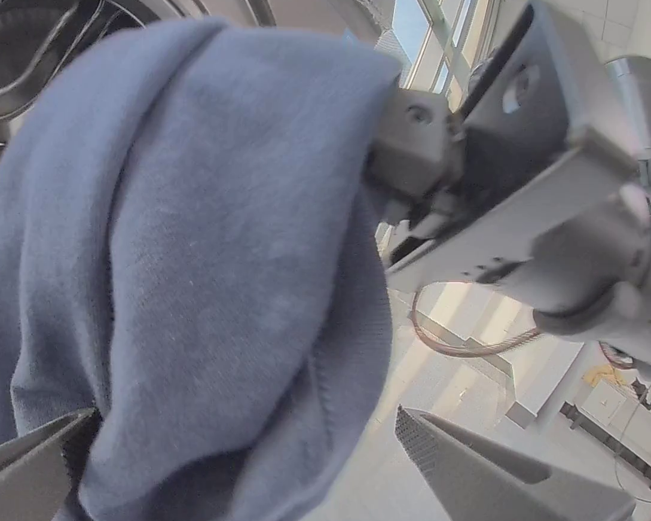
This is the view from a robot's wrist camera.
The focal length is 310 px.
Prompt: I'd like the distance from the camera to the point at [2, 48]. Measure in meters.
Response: 0.210 meters from the camera.

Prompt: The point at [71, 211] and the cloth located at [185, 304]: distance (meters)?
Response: Close to 0.035 meters.

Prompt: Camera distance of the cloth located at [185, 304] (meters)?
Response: Approximately 0.056 meters.

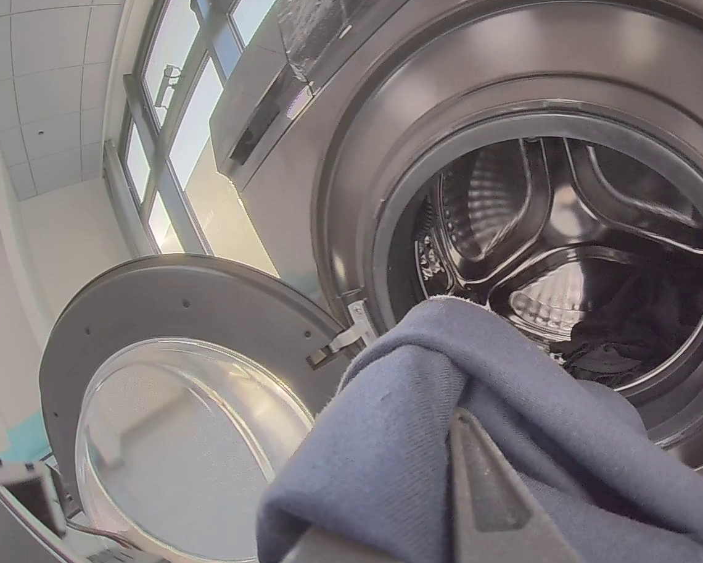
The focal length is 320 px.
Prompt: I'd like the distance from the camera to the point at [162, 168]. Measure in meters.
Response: 2.476 meters from the camera.

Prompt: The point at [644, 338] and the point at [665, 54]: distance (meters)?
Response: Close to 0.315 meters.

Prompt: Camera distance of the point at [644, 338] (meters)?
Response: Approximately 0.269 meters.

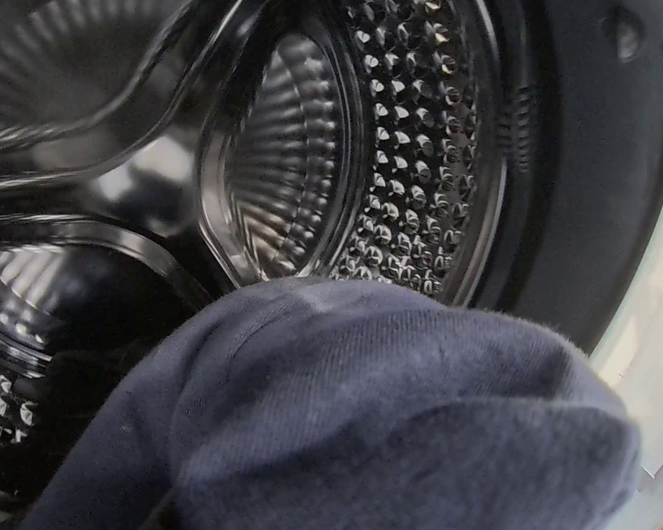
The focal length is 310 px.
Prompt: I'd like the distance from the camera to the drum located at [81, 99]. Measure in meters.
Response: 0.162 meters from the camera.

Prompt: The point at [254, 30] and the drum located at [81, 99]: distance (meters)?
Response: Close to 0.165 meters.

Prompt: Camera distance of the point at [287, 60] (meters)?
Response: Approximately 0.287 meters.

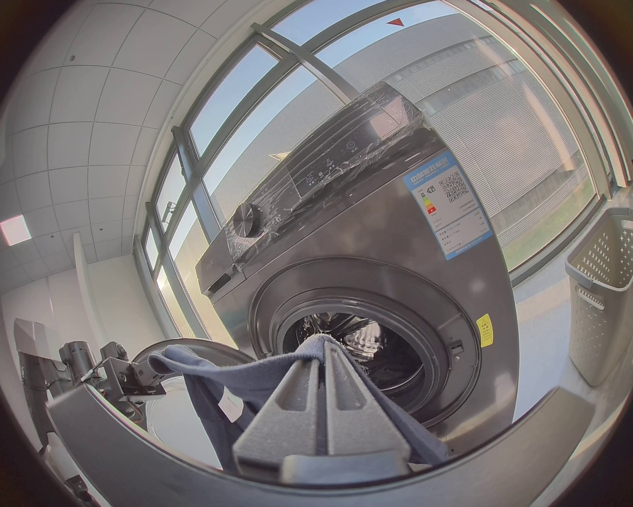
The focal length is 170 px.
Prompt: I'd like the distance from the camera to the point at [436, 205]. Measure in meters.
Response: 0.169 meters from the camera.

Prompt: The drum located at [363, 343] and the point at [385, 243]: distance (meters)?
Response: Close to 0.491 meters.

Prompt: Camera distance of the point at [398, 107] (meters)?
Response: Approximately 0.154 meters.

